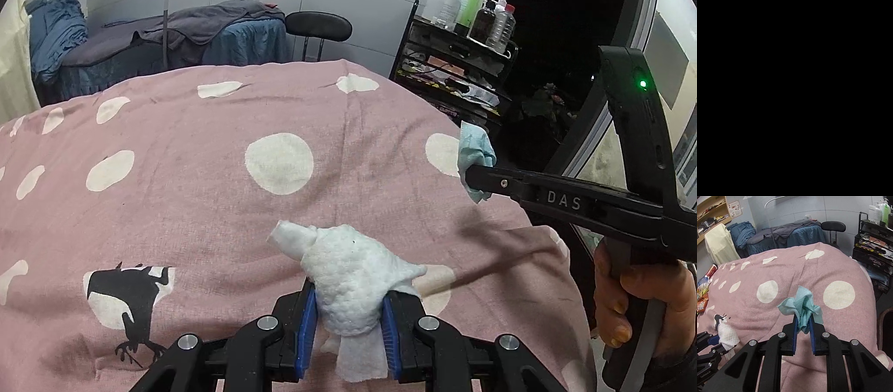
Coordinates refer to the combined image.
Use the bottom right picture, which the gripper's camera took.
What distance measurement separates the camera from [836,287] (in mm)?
190

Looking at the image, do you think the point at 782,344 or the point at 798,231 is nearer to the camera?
the point at 782,344

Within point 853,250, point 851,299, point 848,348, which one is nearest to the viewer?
point 848,348

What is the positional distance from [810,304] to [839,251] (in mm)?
284

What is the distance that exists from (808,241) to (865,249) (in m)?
0.629

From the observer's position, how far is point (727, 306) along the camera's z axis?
26.9cm

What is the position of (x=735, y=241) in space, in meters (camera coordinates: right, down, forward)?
(-1.402, -1.173, 1.602)

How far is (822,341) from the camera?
71mm

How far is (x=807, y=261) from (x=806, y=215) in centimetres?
130.7

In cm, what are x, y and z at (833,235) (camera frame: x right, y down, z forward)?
(46.9, -74.4, 95.2)

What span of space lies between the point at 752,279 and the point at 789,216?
1.565 meters

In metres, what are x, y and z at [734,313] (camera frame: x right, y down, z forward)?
(-0.179, 0.056, 0.234)

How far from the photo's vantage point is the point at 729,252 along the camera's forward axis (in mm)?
1163

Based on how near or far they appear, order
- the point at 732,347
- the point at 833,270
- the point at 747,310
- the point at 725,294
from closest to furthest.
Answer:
the point at 732,347 → the point at 833,270 → the point at 747,310 → the point at 725,294

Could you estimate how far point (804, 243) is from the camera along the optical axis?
84.5 centimetres

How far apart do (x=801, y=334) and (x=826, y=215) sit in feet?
4.371

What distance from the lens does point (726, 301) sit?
295mm

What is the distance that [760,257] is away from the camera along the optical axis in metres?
0.433

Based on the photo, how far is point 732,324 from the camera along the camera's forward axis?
20.1 centimetres

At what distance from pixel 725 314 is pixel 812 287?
276mm

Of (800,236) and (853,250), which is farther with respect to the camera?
(800,236)

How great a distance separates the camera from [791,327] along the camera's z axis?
3.62 inches
